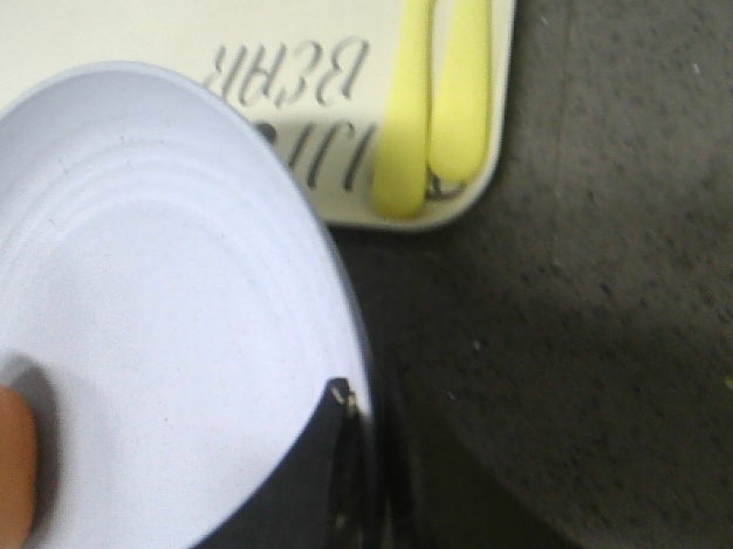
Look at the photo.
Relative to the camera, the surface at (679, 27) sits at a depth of 213 millimetres.
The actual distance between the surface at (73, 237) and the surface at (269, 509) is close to 156 millimetres.
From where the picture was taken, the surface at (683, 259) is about 196 millimetres away.
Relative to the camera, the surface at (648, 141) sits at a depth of 208 millimetres.
